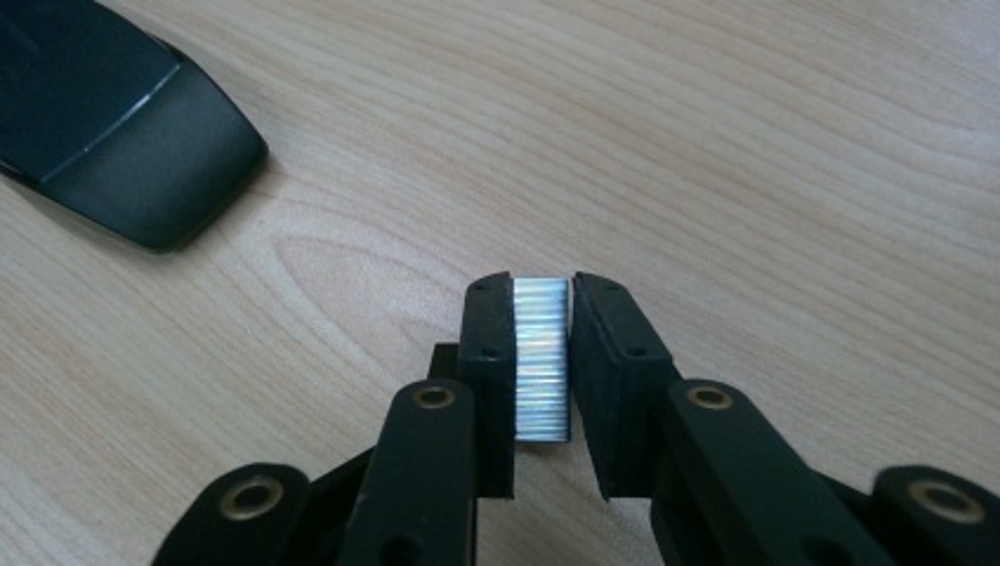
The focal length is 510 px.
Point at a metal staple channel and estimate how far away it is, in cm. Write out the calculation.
Location: (538, 293)
Edge pixels: (541, 279), (541, 442)
Apparent size = 442 - 279 = 163 px
True size: about 3.0 cm
Depth = focal length * true size / apparent size = 510 * 3.0 / 163 = 9.4 cm
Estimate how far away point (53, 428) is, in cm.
11.2
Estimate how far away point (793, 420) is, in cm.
11.3
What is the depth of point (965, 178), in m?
0.135
